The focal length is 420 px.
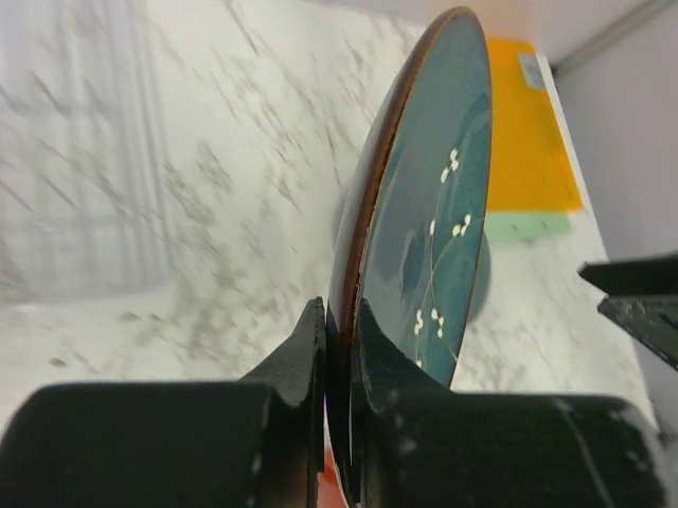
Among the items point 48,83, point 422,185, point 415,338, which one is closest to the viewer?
point 422,185

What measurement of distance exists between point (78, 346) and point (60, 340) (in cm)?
1.4

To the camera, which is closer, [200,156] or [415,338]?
[415,338]

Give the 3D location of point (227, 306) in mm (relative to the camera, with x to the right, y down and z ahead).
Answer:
(-116, 51, 410)

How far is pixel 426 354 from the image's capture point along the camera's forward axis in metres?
0.247

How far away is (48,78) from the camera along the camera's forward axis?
1.254ft

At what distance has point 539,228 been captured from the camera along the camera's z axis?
64.9cm

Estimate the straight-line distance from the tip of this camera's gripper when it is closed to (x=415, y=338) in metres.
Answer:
0.099

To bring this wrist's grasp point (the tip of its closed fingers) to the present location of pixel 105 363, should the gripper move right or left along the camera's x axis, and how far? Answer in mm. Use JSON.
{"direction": "left", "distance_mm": 203}

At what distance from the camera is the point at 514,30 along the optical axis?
2.305ft

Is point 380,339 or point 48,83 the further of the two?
point 48,83

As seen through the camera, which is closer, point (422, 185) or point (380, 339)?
point (380, 339)

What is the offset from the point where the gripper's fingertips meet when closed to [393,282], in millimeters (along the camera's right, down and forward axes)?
(24, -6, 45)

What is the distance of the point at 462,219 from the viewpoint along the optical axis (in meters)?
0.259

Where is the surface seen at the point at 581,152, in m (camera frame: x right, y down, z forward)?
(0.472, -0.205, 0.823)

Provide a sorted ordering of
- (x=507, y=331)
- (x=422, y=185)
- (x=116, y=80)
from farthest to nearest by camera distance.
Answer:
(x=507, y=331) > (x=116, y=80) > (x=422, y=185)

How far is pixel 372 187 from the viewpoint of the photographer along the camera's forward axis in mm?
103

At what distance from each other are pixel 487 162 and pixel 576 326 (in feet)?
1.678

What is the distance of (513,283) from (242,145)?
42.1cm

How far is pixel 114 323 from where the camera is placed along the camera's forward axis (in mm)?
361

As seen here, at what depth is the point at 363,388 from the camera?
2.80 inches

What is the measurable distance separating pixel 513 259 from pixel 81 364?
55.1 centimetres

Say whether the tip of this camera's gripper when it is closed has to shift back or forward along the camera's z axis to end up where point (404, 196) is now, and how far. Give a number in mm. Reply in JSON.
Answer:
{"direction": "forward", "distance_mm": 36}

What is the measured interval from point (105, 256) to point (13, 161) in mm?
110

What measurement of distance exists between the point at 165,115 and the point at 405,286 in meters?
0.343

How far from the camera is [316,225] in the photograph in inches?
18.75

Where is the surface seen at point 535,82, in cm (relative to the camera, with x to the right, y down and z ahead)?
(33.6, -30.6, 72.6)
